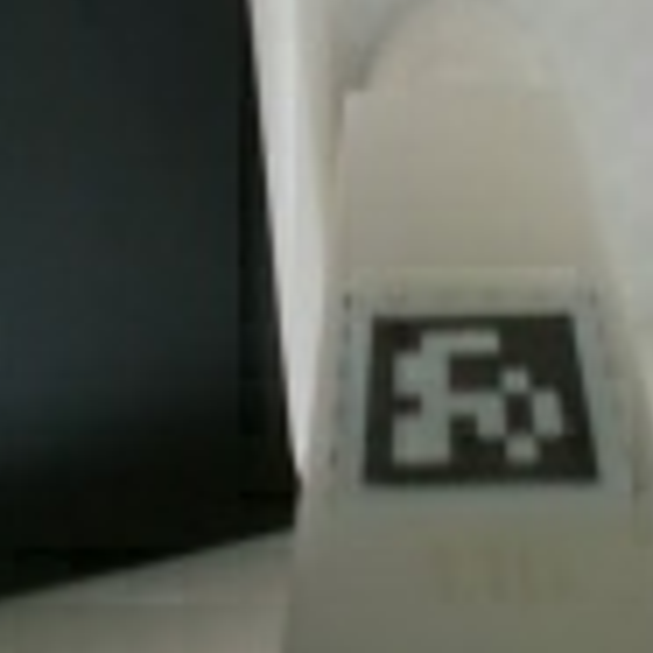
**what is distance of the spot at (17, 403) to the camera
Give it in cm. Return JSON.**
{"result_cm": 20.5}

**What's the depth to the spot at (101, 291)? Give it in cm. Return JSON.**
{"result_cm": 19.8}

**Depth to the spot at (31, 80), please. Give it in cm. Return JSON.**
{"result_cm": 19.1}

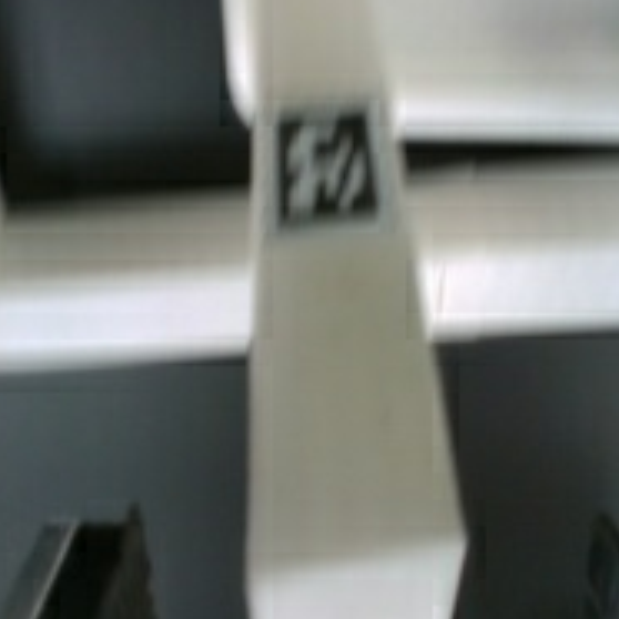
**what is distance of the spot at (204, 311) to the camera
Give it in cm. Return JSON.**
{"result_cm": 20.8}

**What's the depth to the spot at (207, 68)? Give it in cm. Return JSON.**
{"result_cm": 20.5}

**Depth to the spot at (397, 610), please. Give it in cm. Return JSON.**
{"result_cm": 8.2}

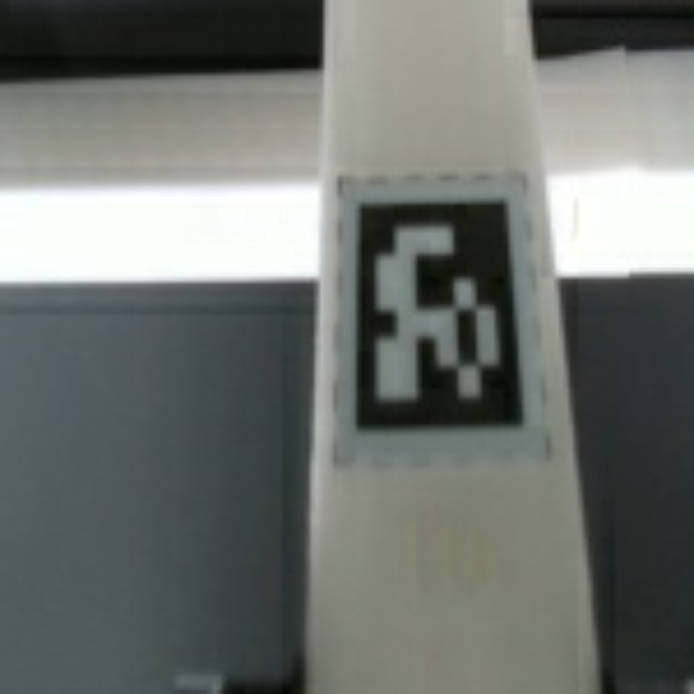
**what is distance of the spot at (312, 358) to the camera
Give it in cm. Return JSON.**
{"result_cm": 27.0}

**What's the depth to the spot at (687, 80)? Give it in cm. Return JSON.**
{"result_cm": 19.2}

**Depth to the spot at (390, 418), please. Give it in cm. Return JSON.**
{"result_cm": 8.4}

